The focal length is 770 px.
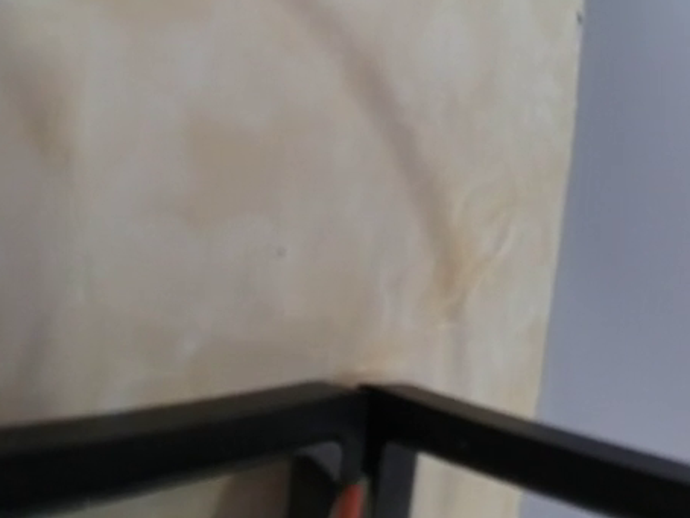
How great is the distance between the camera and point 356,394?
0.380 ft

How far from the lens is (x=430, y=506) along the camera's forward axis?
0.510ft

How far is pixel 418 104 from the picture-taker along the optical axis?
13.6 cm

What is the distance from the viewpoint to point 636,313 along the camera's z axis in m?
0.251

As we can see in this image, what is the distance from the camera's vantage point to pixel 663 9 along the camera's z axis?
0.250 metres

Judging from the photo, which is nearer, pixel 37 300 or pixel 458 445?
pixel 37 300

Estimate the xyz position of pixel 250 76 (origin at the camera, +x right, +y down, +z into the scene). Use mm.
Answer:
(-13, -25, 105)

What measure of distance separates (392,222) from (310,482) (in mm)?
46

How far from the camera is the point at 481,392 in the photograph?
0.545 feet

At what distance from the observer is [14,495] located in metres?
0.072

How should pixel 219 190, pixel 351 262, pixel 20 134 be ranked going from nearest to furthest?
pixel 20 134 < pixel 219 190 < pixel 351 262

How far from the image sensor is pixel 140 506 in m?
0.097

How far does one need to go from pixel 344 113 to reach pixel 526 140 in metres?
0.063

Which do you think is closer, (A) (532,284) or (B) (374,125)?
(B) (374,125)

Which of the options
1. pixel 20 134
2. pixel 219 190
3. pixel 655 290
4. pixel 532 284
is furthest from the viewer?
pixel 655 290

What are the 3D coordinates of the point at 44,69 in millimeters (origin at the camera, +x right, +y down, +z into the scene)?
(-33, -21, 81)

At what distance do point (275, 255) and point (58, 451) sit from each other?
4.6cm

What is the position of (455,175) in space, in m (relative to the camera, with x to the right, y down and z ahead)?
(0.021, -0.016, 0.148)

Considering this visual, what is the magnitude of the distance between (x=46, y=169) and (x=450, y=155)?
0.084 meters

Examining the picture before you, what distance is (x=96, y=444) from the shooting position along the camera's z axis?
0.080m

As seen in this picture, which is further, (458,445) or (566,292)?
(566,292)

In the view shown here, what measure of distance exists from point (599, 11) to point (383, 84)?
0.561ft

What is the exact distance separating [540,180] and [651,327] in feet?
0.323
